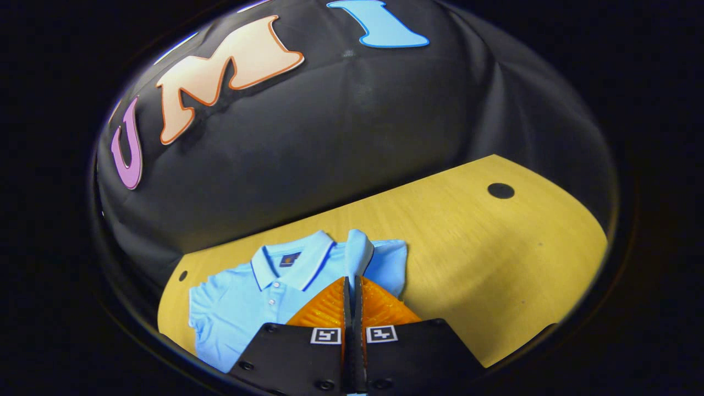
What's the distance from my viewpoint to the light blue polo shirt at 242,300? (in cm) Just the number.
20.8
Looking at this photo, is the wooden table at 495,258 farther from the camera than pixel 317,165? Answer yes or no.
No
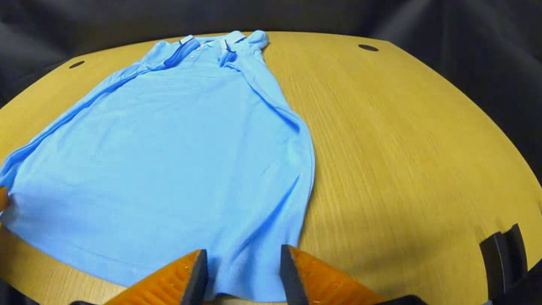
What's the distance from my viewpoint to pixel 422,285? (in cm) Just the number.
12.5
Looking at this photo, is the shirt at 165,171 farther from the camera than pixel 181,228? Answer yes or no.
Yes
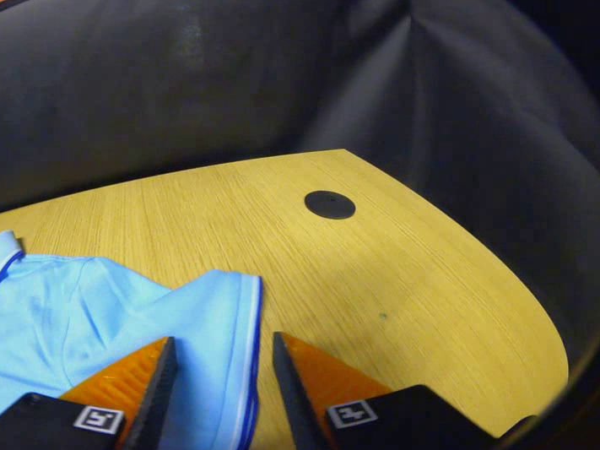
What's the distance from my viewpoint to pixel 356,126? (in cm) Just the number.
46.9
Looking at this photo, is pixel 328,80 farther from the camera than the wooden table at 400,281? Answer yes or no.
Yes
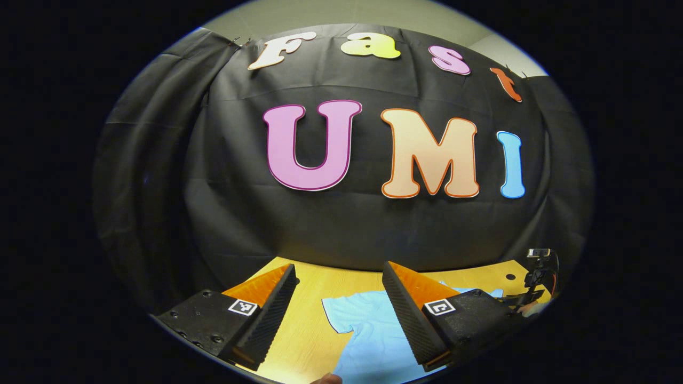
What's the distance from my viewpoint to pixel 473,208? (in cm) Just the number.
42.9
